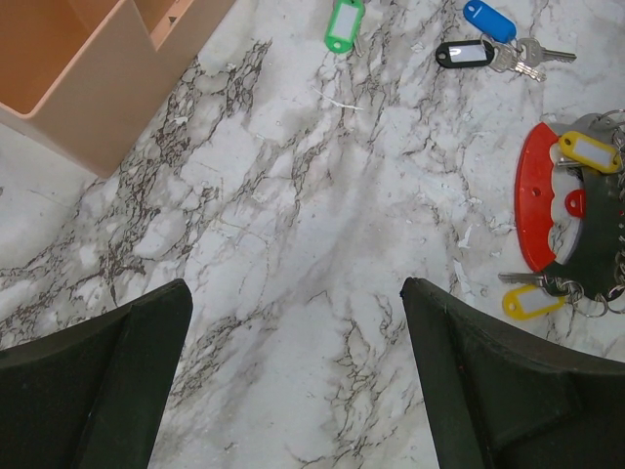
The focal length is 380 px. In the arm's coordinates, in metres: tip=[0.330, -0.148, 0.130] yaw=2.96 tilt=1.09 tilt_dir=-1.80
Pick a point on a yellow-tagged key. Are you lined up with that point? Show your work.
Yellow-tagged key: pixel (582, 149)
Going straight down, the gripper lands at: (290, 302)
Error right in the picture ≈ 0.227 m
Error up in the picture ≈ 0.117 m
Picture right, in the arm's axes = (cos(yaw), sin(yaw)) = (cos(2.96), sin(2.96)) = (-0.984, 0.181)
Picture up, in the arm's axes = (-sin(yaw), cos(yaw)) = (-0.181, -0.984)
Move = error right * picture right + error up * picture up = 0.227 * (-0.984, 0.181) + 0.117 * (-0.181, -0.984) = (-0.245, -0.074) m
Target = tip + move = (0.330, -0.148) + (-0.245, -0.074) = (0.085, -0.222) m
Length of the move = sqrt((-0.245)^2 + (-0.074)^2) = 0.256 m
Lined up (within 0.02 m)? 0.256 >= 0.02, so no
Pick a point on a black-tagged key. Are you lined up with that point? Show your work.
Black-tagged key: pixel (463, 54)
Going straight down, the gripper lands at: (290, 302)
Error right in the picture ≈ 0.136 m
Error up in the picture ≈ 0.194 m
Picture right, in the arm's axes = (cos(yaw), sin(yaw)) = (cos(2.96), sin(2.96)) = (-0.984, 0.181)
Picture up, in the arm's axes = (-sin(yaw), cos(yaw)) = (-0.181, -0.984)
Move = error right * picture right + error up * picture up = 0.136 * (-0.984, 0.181) + 0.194 * (-0.181, -0.984) = (-0.169, -0.166) m
Target = tip + move = (0.330, -0.148) + (-0.169, -0.166) = (0.161, -0.314) m
Length of the move = sqrt((-0.169)^2 + (-0.166)^2) = 0.237 m
Lined up (within 0.02 m)? 0.237 >= 0.02, so no
